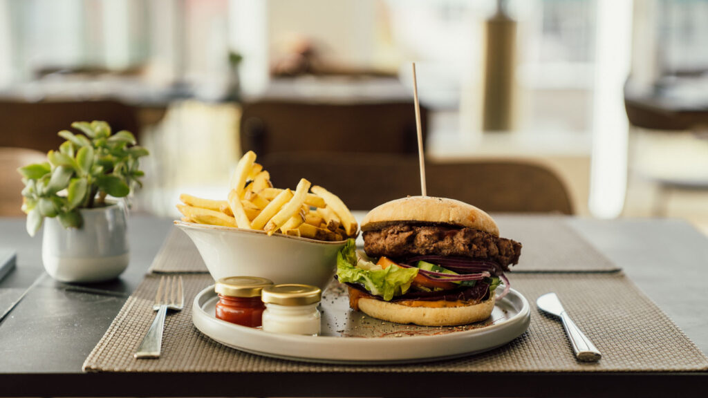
How far is the white ceramic bowl at pixel x=264, y=255 away from the white round plate at pixel x=367, y=332 (inches)? About 4.3 in.
How far is the pile of french fries at pixel x=273, y=207 away from the burger at pixel x=428, y=262 (inches)? About 5.1 in.
How far is the surface at x=276, y=267 away from the surface at x=428, y=204 (inches)? About 5.2 in.
